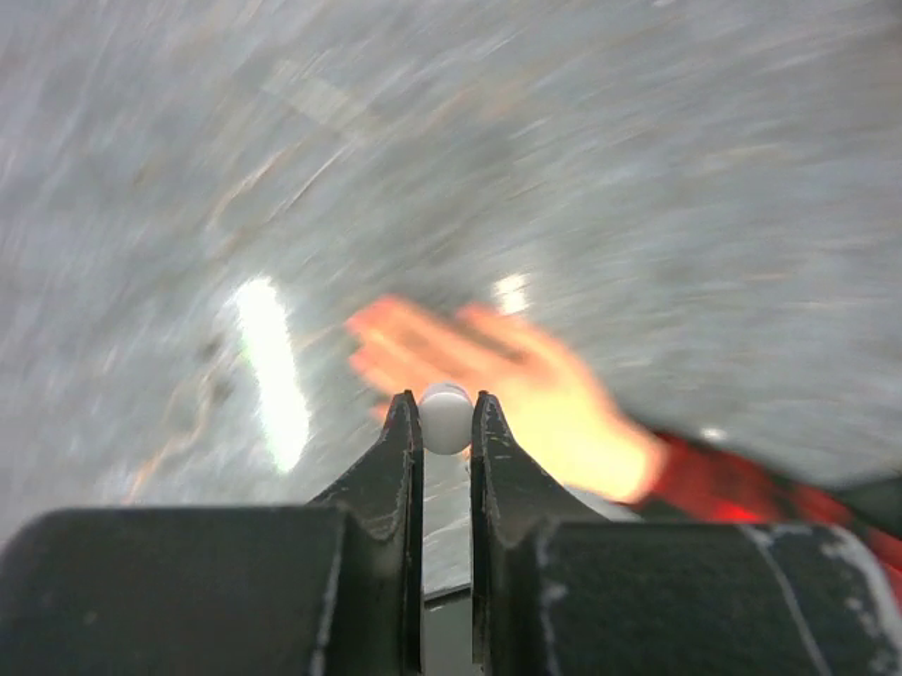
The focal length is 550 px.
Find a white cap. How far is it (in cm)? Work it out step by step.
Pixel: (446, 407)
Endpoints: (446, 383), (446, 454)
Size in the image = 454 - 383 = 71 px
Actual size ~ 2.0 cm
Distance from the camera = focal length * actual size / size in the image = 550 * 2.0 / 71 = 15.5 cm
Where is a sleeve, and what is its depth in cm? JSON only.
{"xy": [706, 485], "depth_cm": 32.2}
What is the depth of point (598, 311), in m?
0.352
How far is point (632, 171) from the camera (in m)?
0.343
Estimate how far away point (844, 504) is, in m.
0.395
